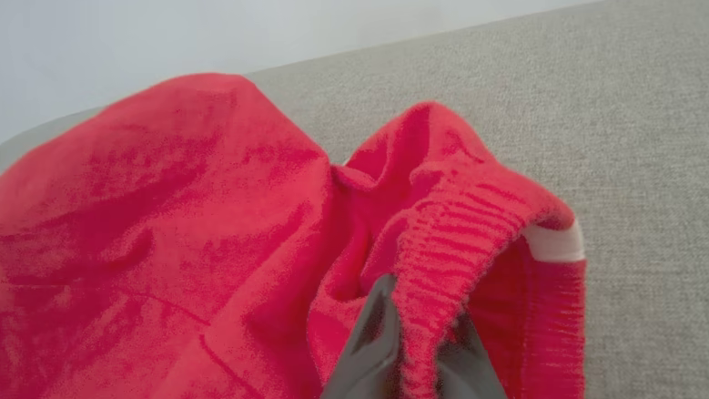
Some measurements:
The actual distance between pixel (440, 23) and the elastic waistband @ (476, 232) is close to 46.8 cm.
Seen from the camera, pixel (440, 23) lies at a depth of 50.7 cm.
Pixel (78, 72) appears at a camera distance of 72.2 cm.
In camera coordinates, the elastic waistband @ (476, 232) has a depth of 8.7 cm.
